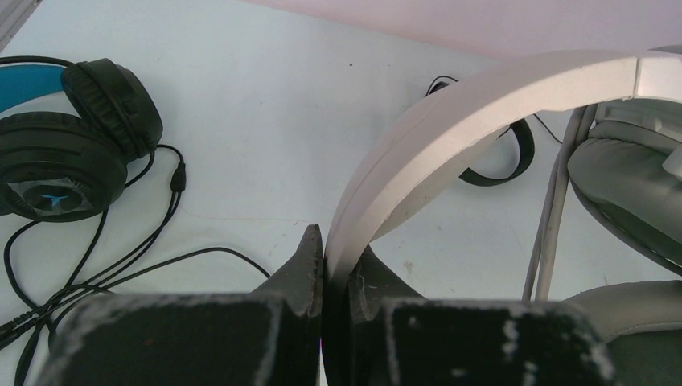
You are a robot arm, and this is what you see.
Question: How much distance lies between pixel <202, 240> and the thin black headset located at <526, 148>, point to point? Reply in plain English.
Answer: 46.9 cm

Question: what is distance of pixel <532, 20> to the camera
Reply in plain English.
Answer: Its depth is about 60.7 cm.

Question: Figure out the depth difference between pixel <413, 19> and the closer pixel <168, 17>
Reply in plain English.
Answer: It's 9.5 cm deeper.

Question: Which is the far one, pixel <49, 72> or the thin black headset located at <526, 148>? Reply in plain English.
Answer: My answer is the thin black headset located at <526, 148>.

